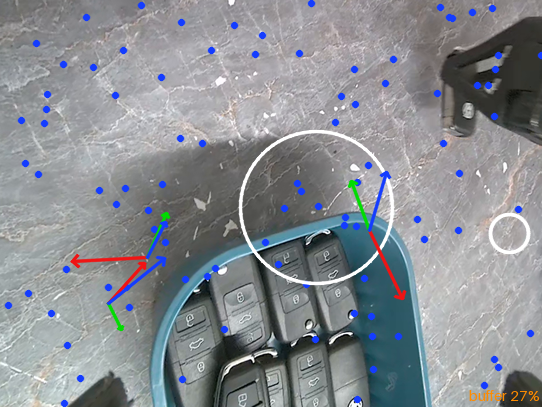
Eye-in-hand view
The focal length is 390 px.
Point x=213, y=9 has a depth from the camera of 253 millimeters.
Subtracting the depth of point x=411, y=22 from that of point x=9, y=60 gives -121 millimeters.
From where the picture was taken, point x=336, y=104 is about 298 millimeters away.
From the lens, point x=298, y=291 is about 266 millimeters away.
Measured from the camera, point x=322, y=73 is 291 millimeters away.
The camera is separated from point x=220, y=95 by 257 millimeters.
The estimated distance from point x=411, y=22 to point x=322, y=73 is 112 millimeters.
